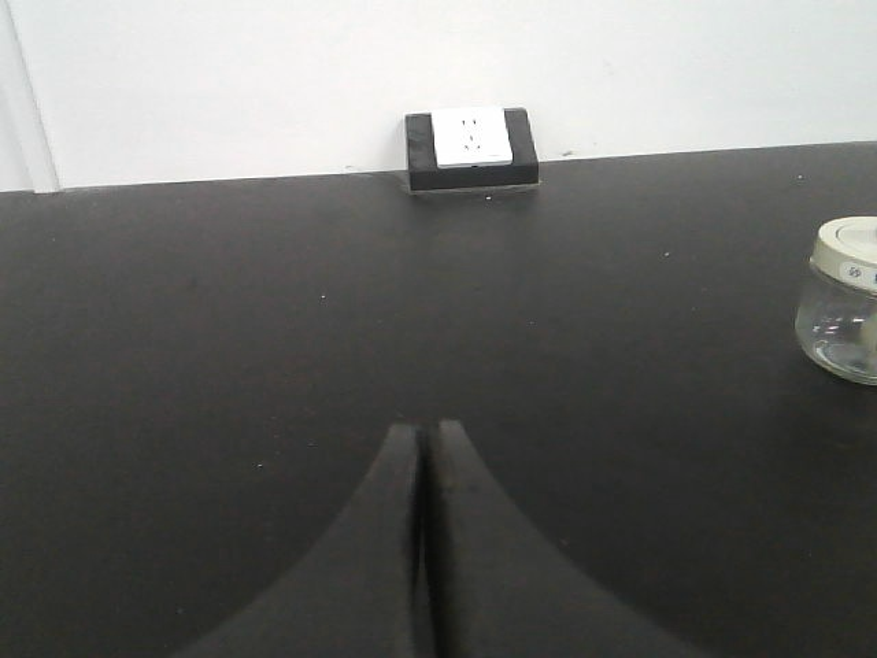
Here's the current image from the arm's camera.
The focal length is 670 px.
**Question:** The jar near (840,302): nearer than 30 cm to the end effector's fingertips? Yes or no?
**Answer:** no

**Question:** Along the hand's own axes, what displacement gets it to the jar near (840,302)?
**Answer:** right: 23.9 cm / down: 7.1 cm / forward: 25.2 cm

